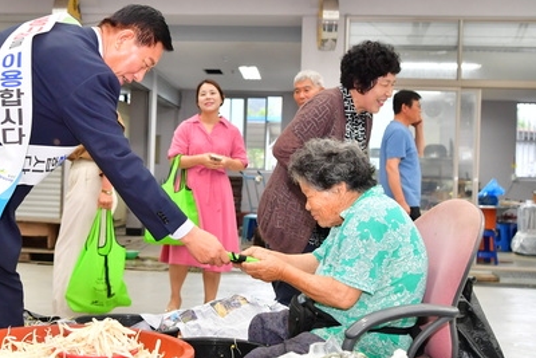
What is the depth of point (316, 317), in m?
2.324
